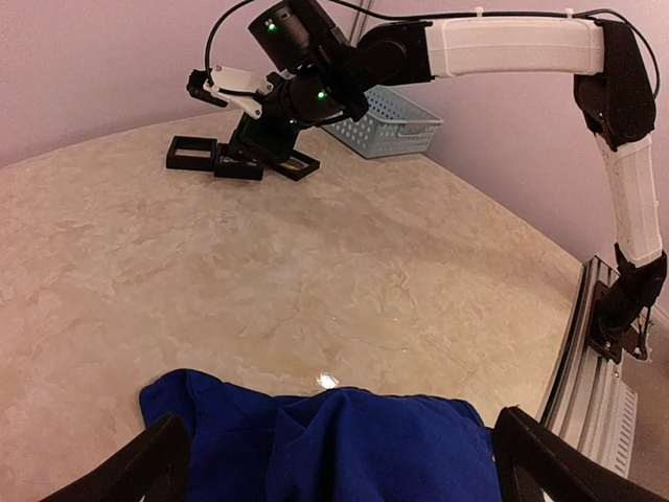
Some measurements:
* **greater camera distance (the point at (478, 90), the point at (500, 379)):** The point at (478, 90)
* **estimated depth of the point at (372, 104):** 0.84 m
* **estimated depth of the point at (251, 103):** 0.37 m
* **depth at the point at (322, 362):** 0.31 m
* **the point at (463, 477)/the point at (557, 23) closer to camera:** The point at (463, 477)
